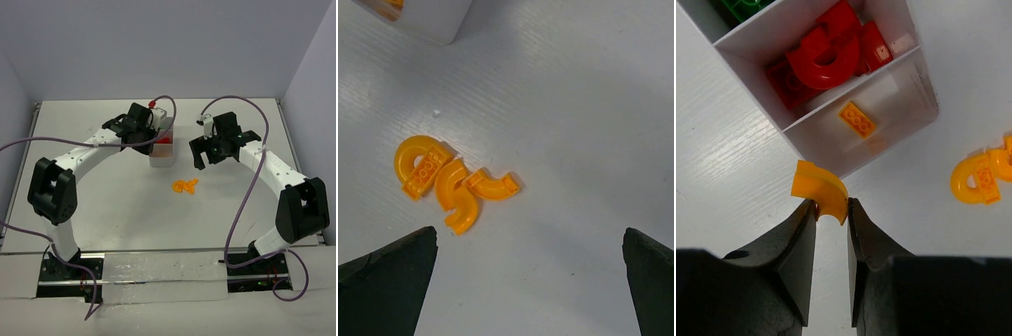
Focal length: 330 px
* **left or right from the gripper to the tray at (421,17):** Left
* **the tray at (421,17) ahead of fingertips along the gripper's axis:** 10.3 centimeters
